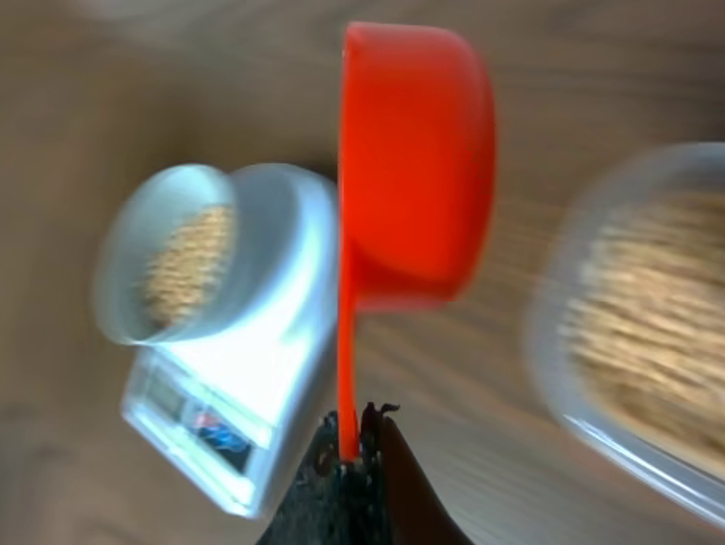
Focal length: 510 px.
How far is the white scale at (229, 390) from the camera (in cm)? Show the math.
Actual size ~ 21.7 cm
Edge pixels: (185, 473), (334, 194)
Size in pixels = sqrt((334 - 185)**2 + (473 - 194)**2) = 316 px
Depth = focal length * actual size / size in pixels = 510 * 21.7 / 316 = 35.0 cm
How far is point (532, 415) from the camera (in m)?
0.25
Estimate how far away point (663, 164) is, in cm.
18.5
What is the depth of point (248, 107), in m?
0.46
